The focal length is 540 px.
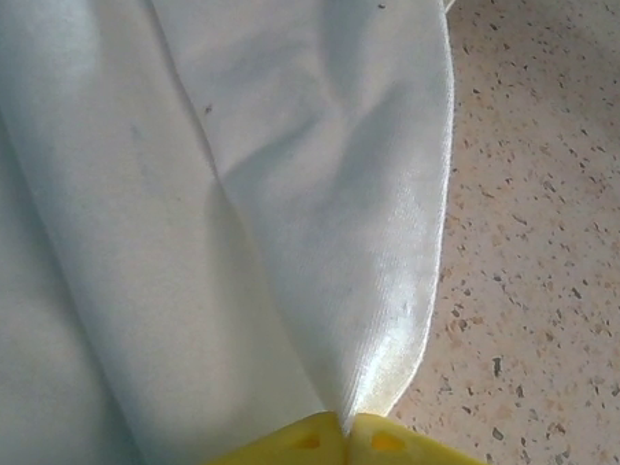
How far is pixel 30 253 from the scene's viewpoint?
0.10 meters

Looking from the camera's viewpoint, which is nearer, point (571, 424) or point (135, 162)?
point (135, 162)

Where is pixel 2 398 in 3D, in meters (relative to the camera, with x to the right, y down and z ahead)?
(-0.048, 0.026, 0.085)

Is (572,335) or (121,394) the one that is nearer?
(121,394)

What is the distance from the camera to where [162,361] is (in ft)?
0.31

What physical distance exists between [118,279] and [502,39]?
0.19 m

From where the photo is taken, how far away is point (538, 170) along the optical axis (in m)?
0.19

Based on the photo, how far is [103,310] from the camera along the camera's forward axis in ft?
0.31

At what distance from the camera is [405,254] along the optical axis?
10.9cm

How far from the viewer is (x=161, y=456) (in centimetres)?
9.0

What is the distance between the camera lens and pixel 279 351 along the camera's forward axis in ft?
0.34

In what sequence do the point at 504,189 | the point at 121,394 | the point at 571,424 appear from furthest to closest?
1. the point at 504,189
2. the point at 571,424
3. the point at 121,394

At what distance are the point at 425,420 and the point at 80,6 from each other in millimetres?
117

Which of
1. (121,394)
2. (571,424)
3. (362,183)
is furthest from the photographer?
(571,424)

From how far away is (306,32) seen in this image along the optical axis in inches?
5.22

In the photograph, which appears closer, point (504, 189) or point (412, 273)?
point (412, 273)

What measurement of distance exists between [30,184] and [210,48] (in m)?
0.05

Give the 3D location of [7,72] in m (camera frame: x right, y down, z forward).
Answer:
(-0.057, -0.030, 0.104)

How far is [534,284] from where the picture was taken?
0.16m

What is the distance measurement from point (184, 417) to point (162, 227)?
0.116 feet

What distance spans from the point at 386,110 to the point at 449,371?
0.07 m

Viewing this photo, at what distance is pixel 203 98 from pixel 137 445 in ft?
0.24

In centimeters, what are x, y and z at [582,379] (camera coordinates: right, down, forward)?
(8.0, 4.3, 15.0)
